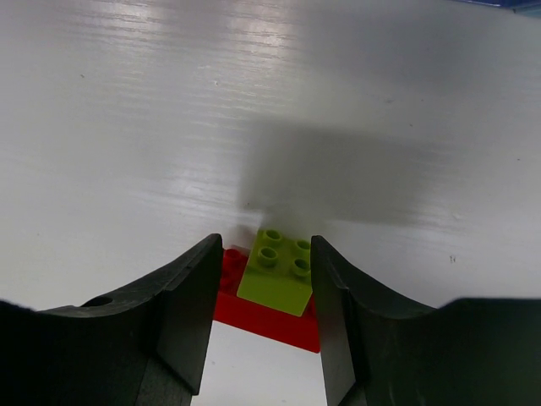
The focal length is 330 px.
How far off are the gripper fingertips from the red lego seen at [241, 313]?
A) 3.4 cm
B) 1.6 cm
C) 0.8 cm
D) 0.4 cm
A

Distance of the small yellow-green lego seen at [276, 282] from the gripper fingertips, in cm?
1.8 cm

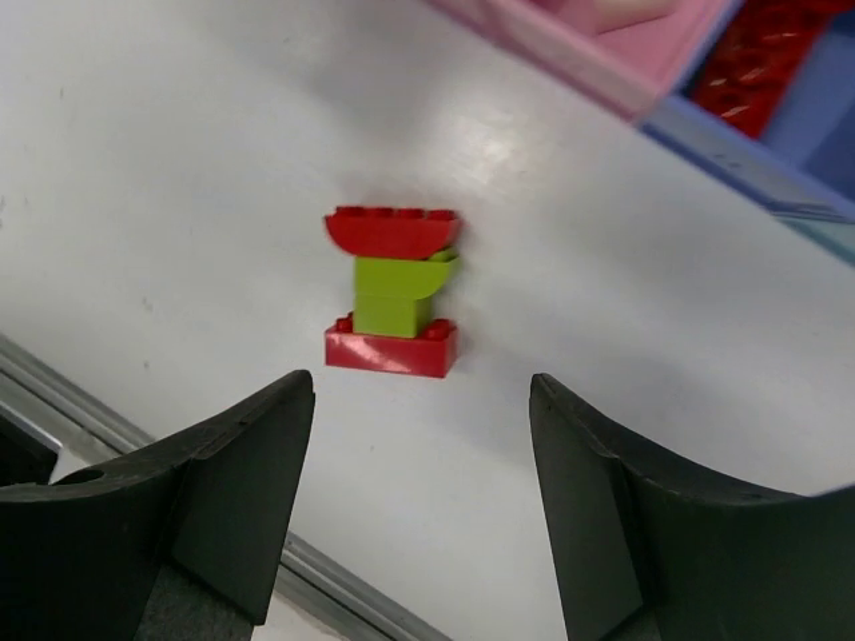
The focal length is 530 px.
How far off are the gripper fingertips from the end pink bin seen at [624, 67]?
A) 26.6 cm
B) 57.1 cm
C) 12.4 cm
C

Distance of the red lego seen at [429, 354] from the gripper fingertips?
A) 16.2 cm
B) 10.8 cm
B

